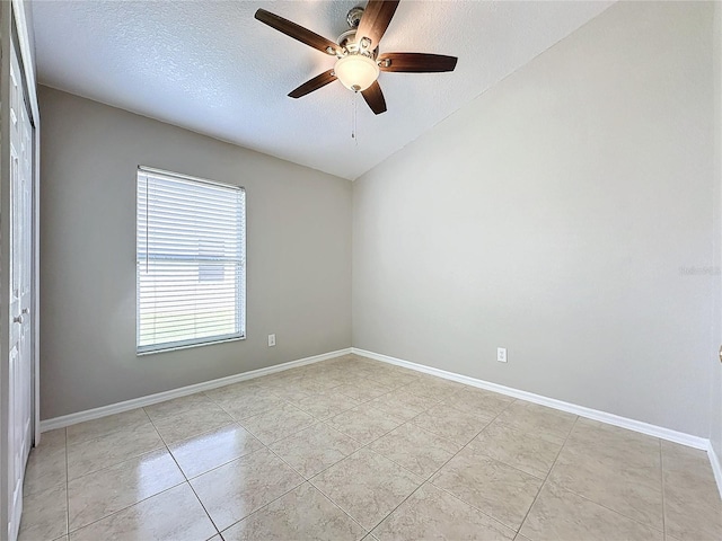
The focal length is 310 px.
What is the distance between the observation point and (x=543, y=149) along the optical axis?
2.73m

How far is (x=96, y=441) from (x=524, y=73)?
172 inches

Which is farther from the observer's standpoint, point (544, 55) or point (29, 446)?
point (544, 55)

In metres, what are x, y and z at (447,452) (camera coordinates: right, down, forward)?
(0.55, 1.16, 2.00)

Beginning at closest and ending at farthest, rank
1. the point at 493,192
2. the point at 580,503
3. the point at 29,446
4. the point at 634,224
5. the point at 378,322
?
the point at 580,503, the point at 29,446, the point at 634,224, the point at 493,192, the point at 378,322

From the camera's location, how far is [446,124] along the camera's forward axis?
3320mm

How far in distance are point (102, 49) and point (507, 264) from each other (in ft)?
11.3

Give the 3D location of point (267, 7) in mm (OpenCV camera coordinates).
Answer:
(-569, -1609, 1924)

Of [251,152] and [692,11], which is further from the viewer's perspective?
[251,152]

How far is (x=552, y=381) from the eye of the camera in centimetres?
269

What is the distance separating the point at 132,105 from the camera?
2.52 metres

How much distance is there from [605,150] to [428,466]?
262 cm

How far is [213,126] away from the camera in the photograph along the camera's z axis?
2.90 meters

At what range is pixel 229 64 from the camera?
223 centimetres

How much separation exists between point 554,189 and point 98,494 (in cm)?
367

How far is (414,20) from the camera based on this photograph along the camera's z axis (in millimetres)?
2160

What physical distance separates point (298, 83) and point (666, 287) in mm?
3109

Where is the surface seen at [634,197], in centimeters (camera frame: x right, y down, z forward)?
(201, -53, 231)

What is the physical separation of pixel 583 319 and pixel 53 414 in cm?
407

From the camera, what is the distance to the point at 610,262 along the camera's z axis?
2.41m

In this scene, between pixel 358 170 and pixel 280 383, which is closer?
pixel 280 383

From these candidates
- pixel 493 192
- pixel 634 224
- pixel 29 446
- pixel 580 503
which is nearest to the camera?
pixel 580 503

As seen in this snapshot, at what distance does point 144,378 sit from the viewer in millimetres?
2668
